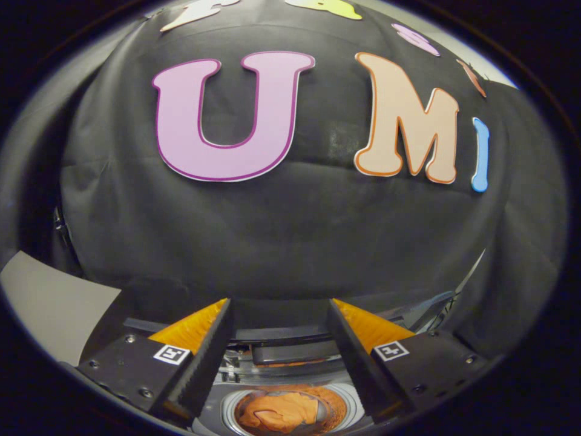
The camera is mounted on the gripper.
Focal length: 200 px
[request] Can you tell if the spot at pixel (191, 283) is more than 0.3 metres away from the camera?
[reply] yes
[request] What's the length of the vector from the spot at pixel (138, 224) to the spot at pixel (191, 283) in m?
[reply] 0.214 metres
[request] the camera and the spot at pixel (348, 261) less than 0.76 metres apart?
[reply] yes
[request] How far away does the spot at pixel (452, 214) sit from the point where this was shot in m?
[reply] 0.416 metres
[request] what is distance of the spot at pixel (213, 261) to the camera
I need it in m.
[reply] 0.405 metres
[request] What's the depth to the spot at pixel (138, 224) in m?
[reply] 0.366 metres
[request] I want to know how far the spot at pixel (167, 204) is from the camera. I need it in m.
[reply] 0.352 metres
